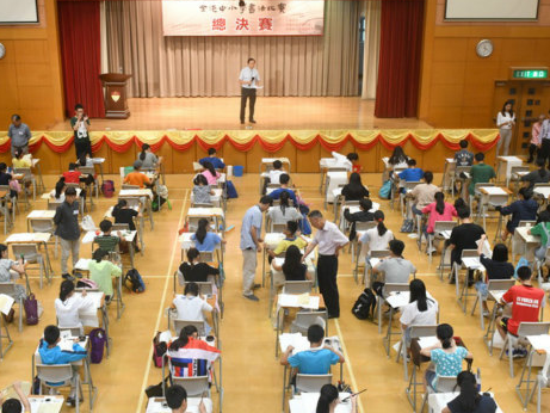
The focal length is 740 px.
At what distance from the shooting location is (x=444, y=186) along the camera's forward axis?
18194 mm

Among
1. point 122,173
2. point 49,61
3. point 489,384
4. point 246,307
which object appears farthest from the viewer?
point 49,61

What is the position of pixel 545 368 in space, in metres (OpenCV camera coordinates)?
(3.22, 1.92, 9.07)

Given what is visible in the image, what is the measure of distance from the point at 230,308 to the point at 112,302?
1.99 m

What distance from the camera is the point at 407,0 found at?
69.9 ft

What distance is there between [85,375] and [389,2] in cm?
1553

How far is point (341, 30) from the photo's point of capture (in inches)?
1060

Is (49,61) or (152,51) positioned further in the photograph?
(152,51)

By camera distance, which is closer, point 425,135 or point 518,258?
point 518,258

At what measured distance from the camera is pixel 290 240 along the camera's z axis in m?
11.6

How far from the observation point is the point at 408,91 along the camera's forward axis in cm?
2261

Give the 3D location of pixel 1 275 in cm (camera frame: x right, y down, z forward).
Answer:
(-406, 102, 1094)

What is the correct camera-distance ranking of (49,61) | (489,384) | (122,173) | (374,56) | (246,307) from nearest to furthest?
(489,384) < (246,307) < (122,173) < (49,61) < (374,56)

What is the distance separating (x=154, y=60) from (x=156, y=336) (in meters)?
18.2

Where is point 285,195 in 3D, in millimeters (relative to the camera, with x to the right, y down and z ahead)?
(185, -202, 13082)

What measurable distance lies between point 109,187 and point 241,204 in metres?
3.23

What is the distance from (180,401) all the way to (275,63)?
21.3 metres

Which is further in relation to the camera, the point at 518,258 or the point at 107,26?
the point at 107,26

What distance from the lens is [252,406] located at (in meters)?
9.55

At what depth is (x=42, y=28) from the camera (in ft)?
64.9

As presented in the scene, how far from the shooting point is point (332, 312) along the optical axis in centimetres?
1155

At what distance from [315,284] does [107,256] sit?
3505mm

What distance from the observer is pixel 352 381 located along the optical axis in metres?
10.2
